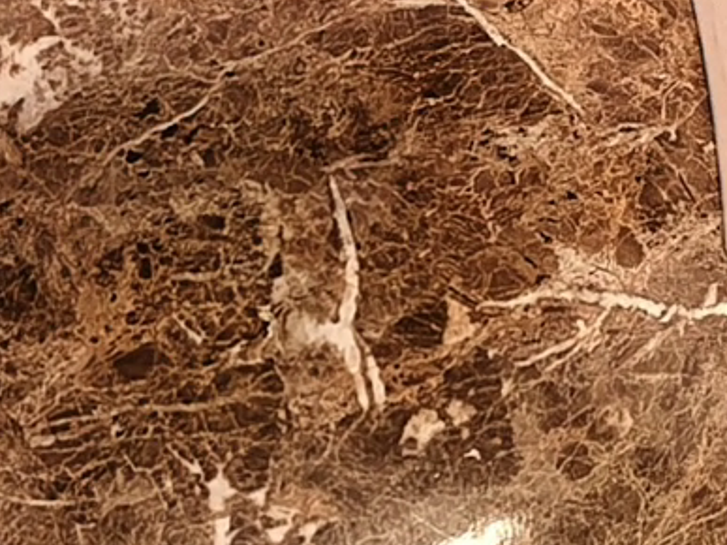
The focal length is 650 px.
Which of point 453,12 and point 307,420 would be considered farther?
point 453,12

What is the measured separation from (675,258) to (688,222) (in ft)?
0.062

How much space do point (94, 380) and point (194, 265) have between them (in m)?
0.042

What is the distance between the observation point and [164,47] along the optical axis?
172 mm

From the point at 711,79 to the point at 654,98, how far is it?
0.043 m

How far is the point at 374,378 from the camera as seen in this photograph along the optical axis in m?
0.195

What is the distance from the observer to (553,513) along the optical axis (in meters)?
0.223

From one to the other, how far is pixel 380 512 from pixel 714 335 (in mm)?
176

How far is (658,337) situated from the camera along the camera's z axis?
24.7 centimetres

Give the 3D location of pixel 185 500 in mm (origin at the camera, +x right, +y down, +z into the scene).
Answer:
(-51, 65, 171)

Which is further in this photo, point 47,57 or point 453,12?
point 453,12

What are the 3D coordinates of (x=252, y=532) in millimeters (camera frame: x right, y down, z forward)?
(-32, 77, 178)

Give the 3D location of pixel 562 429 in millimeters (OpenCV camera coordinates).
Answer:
(74, 57, 225)

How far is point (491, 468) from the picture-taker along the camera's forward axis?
0.212 m

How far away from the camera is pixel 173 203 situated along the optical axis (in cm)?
17.3

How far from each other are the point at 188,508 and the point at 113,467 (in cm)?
2.5

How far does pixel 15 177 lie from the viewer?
6.12 inches

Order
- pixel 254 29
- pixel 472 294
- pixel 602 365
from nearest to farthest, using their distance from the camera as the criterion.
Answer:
pixel 254 29
pixel 472 294
pixel 602 365

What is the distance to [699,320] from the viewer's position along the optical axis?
0.258 metres

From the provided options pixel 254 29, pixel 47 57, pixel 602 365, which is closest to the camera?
pixel 47 57

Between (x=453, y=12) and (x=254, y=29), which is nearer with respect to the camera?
(x=254, y=29)

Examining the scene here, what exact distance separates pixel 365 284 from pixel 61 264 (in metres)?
0.089

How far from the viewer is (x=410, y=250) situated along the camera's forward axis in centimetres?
20.1
